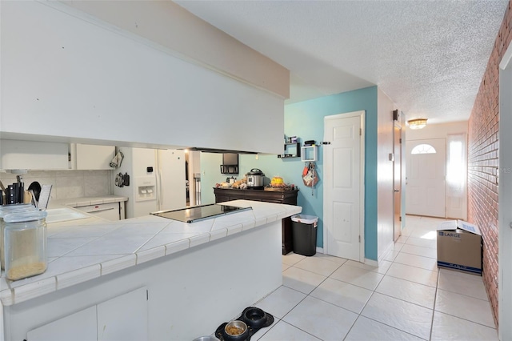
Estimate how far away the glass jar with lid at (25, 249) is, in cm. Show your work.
Edge pixels: (25, 211), (25, 278)
Real size ≈ 25.7 cm
Size in pixels = 278 - 211 = 67 px
Focal length ≈ 240 px
Depth = focal length × real size / size in pixels = 240 × 25.7 / 67 = 92.1 cm
